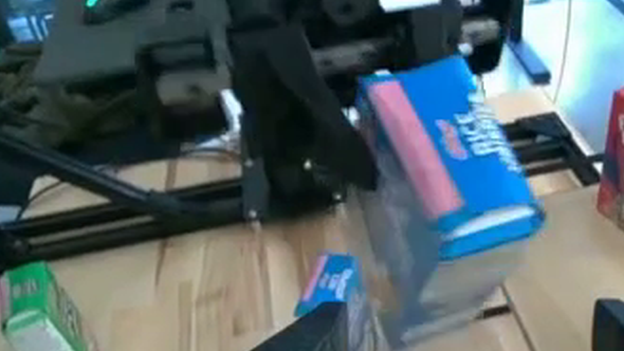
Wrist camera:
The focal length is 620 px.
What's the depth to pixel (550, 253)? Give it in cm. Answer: 47.9
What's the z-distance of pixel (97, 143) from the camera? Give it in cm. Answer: 141.9
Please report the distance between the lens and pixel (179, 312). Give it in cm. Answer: 70.8
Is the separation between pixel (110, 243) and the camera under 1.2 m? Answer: Yes
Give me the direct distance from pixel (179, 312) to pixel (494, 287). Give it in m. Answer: 0.542
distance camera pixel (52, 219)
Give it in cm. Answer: 85.0
